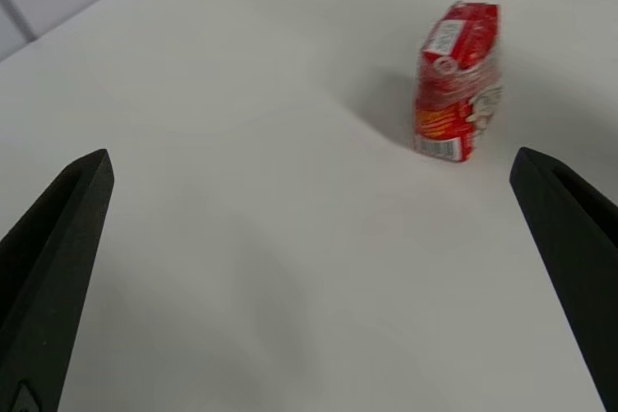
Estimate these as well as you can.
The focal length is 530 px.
Question: Should a rope on the milk be pulled leftwards to centre it in the frame?
Answer: Yes.

Question: If every pixel's y were replaced by height minus y, which side would the milk land on, right or left?
Answer: Right.

